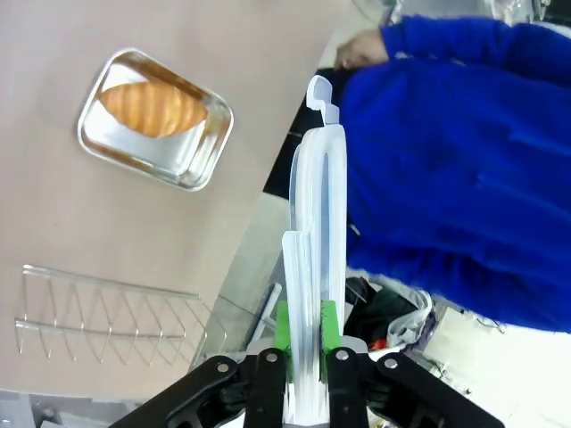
The surface at 507,172: more than 24cm from the lens or not? Yep
How far do you reckon the surface at 507,172 is from the surface at 64,348? 67.4cm
How far back from the lens is the surface at 437,350? 405.6cm
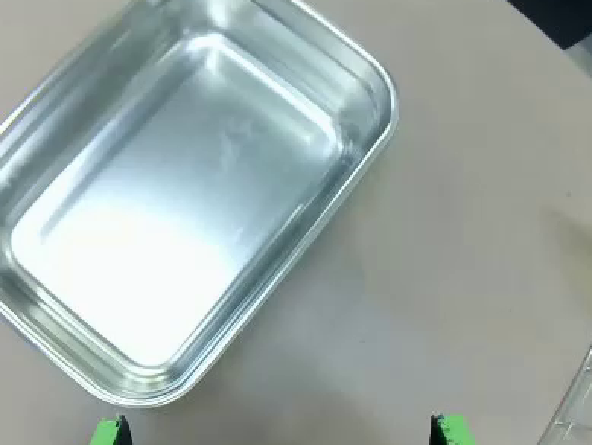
The surface at 162,113: more than 20cm from the lens or not? Yep
How far do you reckon the surface at 423,311 is from the surface at 162,113? 16.7cm
How far back from the lens is the surface at 550,86? 32.8cm
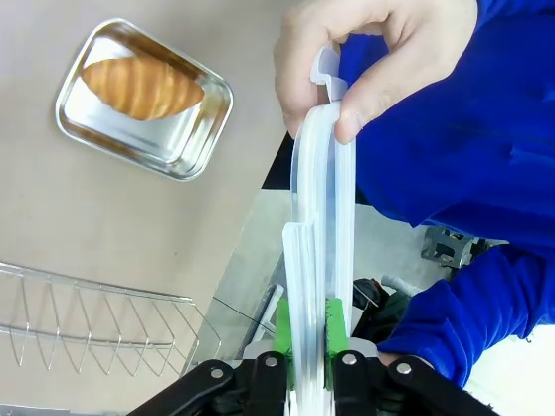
The surface at 95,268: more than 20cm from the lens or not? Yep
How far do you reckon the surface at 382,220 is from the surface at 95,268? 238.8cm
How far back from the lens is the surface at 382,220? 258.1cm
